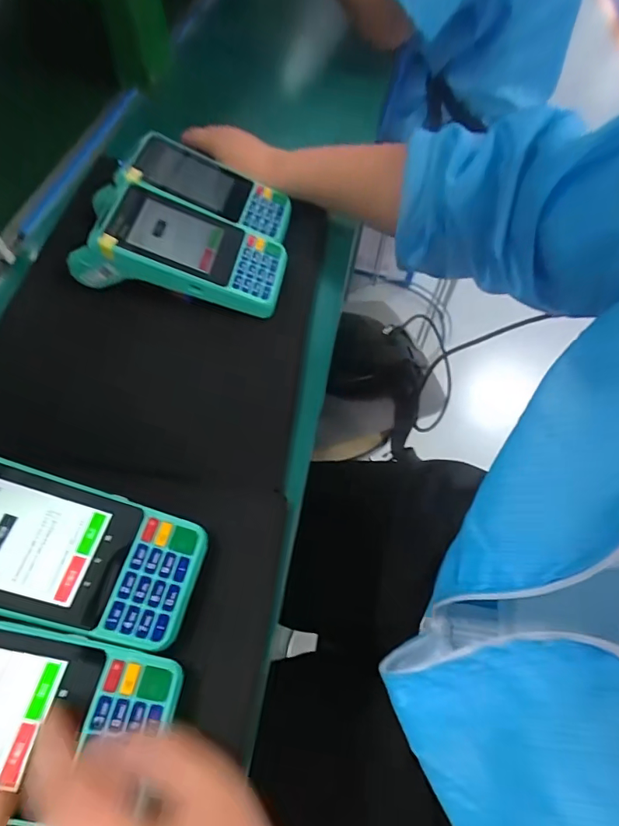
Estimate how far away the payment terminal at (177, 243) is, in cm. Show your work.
Edges: (71, 251), (281, 287)
Real size ≈ 17.8 cm
Size in pixels = √((281 − 71)² + (287 − 251)²) = 213 px
Focal length ≈ 450 px
Distance = focal length × real size ÷ size in pixels = 450 × 17.8 ÷ 213 = 37.6 cm
